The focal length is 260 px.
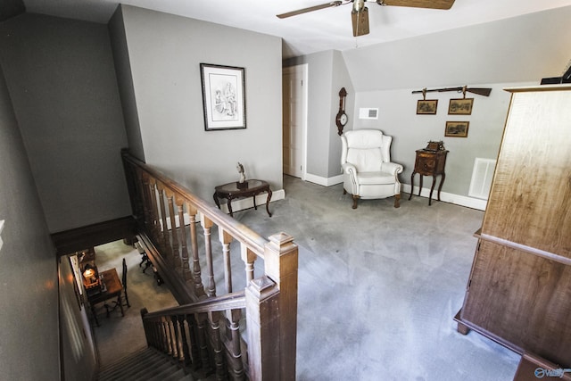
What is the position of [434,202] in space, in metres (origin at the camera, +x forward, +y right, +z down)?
(4.05, 2.29, 0.18)

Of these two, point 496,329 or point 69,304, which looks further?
point 69,304

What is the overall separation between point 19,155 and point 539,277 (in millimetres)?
3715

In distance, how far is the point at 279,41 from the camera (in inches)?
140

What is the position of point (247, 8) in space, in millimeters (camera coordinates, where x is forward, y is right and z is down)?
(2516, -360, -1729)

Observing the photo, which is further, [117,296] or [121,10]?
[117,296]

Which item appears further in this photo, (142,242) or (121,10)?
(142,242)

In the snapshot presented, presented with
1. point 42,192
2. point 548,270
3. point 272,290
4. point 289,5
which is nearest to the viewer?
point 272,290

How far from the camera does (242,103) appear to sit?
3.38 m

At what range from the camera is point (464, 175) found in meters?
3.78

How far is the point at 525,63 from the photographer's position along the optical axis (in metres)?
2.94

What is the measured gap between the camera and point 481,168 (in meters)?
3.60

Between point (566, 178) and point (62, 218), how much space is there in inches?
169

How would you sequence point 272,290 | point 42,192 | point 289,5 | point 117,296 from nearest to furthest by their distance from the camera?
point 272,290
point 289,5
point 42,192
point 117,296

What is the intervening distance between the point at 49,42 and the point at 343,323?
3764mm

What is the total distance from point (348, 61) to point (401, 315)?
3.90 metres

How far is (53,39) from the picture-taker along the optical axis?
106 inches

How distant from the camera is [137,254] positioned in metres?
5.56

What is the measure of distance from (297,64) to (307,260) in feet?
12.1

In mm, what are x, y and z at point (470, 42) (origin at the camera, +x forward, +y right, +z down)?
(3059, 2139, -1711)

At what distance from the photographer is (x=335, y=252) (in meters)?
2.67

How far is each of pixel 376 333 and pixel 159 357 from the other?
78.4 inches

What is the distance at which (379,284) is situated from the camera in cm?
218
